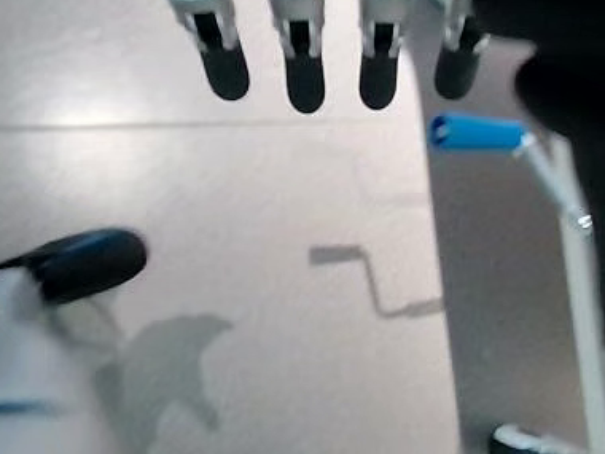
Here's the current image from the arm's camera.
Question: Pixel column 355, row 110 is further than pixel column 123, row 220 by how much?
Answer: 10.4 centimetres

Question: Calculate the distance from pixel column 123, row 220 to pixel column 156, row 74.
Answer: 17.5 centimetres

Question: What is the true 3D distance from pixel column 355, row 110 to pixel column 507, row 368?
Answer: 46.4 centimetres

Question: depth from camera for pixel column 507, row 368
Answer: 75.3 centimetres

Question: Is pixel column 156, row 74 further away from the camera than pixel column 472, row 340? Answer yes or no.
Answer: No

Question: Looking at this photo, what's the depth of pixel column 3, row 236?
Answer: 56.8 centimetres

